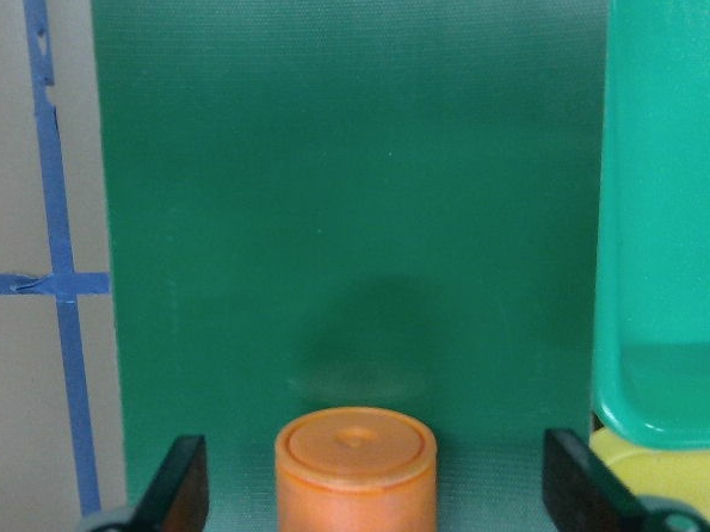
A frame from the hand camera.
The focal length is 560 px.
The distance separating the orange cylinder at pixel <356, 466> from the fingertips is 0.017 m.
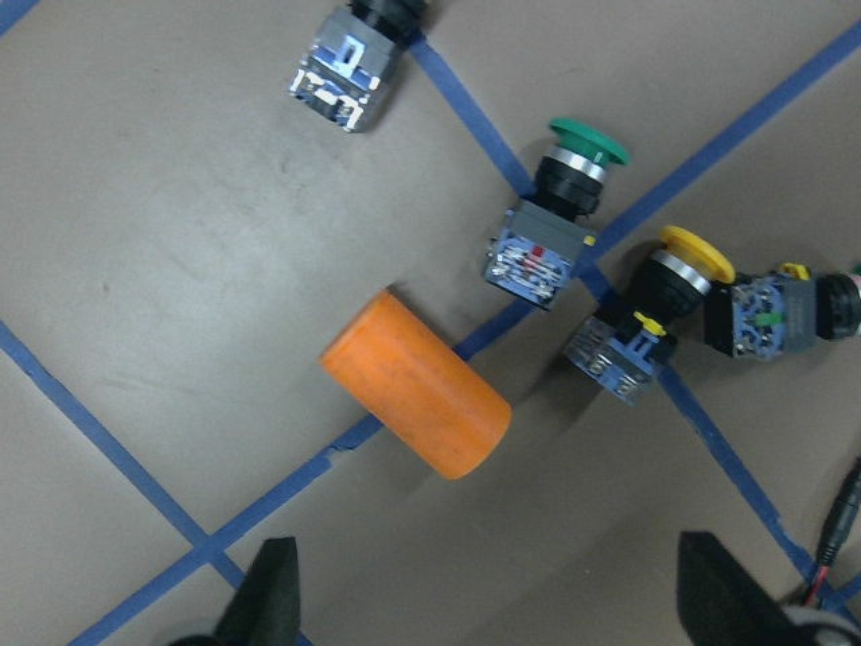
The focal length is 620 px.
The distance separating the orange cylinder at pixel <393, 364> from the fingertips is 0.113 m.
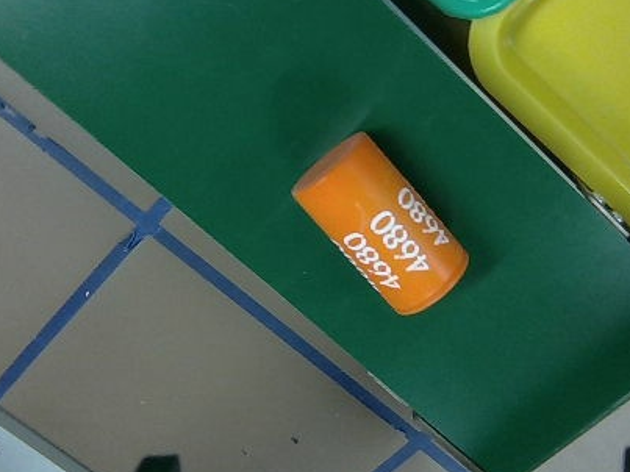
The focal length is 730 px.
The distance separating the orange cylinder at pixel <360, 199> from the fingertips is 0.182 m.
